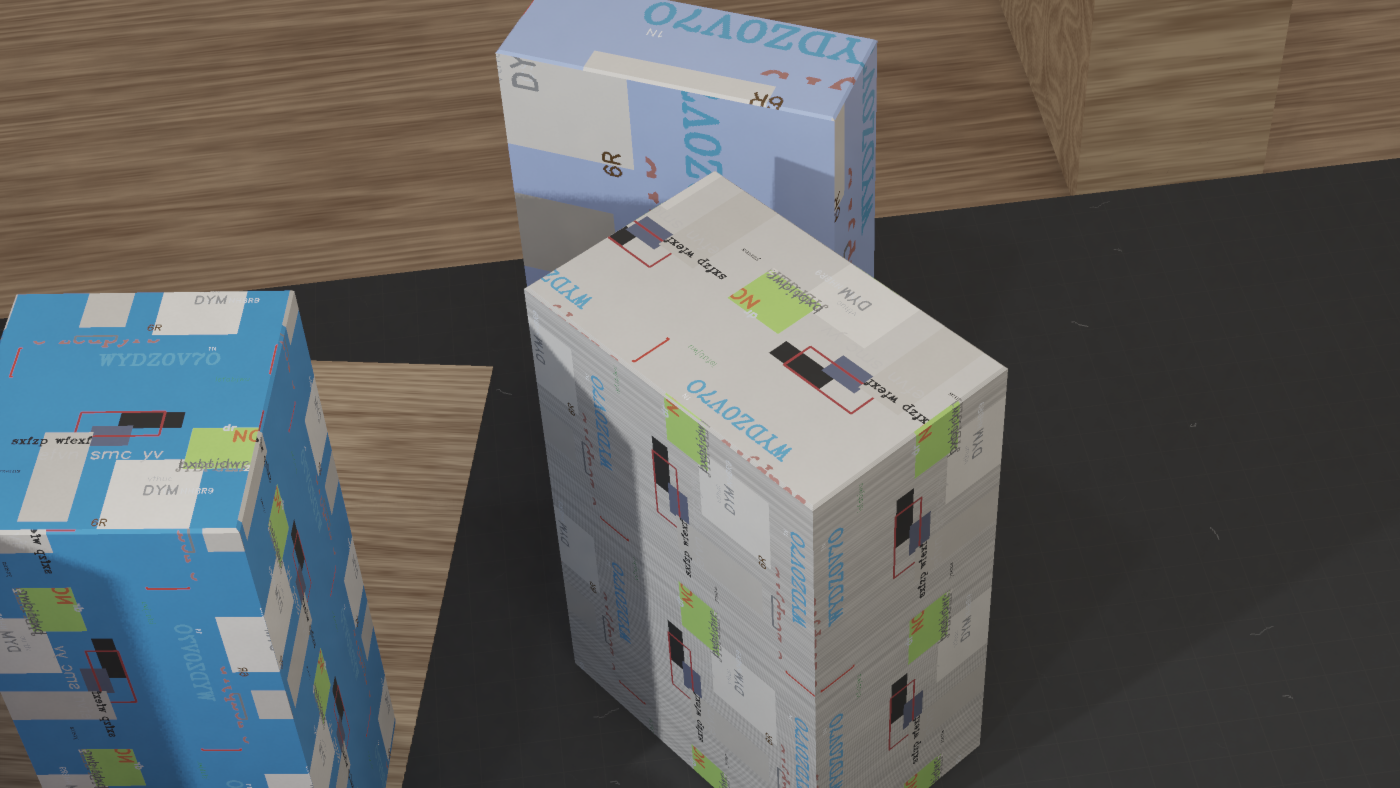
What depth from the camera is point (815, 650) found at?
0.554 metres

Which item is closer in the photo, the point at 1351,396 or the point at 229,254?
the point at 1351,396

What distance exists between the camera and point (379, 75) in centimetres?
198.0

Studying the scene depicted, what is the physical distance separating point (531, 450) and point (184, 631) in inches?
9.53

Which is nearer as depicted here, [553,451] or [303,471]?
[303,471]

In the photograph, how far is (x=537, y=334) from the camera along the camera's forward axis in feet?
1.911

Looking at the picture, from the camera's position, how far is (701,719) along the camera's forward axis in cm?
63.2

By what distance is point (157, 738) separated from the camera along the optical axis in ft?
1.800

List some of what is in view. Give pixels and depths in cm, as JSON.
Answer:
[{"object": "box", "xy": [769, 497], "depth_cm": 53.0}]

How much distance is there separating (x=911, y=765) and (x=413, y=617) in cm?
16.8

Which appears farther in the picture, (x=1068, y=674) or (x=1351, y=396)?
(x=1351, y=396)

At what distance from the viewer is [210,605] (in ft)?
1.677

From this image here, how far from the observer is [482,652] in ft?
2.266

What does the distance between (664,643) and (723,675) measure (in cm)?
2.6

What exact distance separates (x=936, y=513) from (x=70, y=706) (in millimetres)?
216

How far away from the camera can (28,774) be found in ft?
2.183

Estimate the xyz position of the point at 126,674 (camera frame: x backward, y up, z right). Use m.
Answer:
(-0.531, -0.066, -0.135)

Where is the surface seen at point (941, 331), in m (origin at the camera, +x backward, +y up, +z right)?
(-0.556, 0.015, 0.060)
